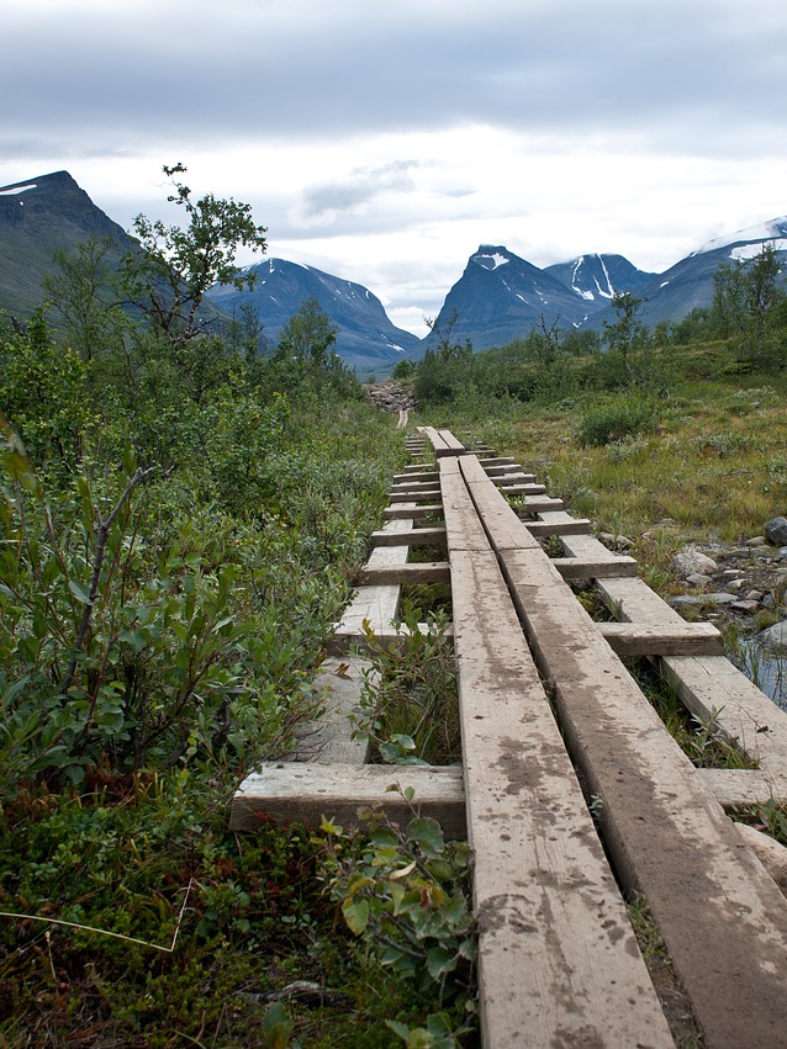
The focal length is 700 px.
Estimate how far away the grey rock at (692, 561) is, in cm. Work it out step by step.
Endpoints: (672, 564), (716, 564)
True span ≈ 29.3 cm
Span in pixels = 716 − 672 = 44 px
Depth = focal length × true span / span in pixels = 700 × 29.3 / 44 = 466.1 cm
